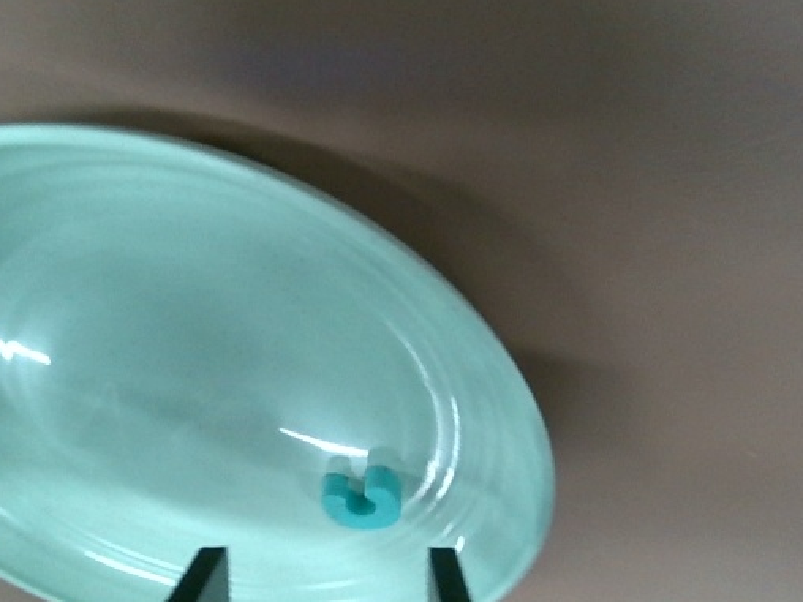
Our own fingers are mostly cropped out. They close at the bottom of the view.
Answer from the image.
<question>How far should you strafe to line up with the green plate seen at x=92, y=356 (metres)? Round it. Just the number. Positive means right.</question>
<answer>-0.07</answer>
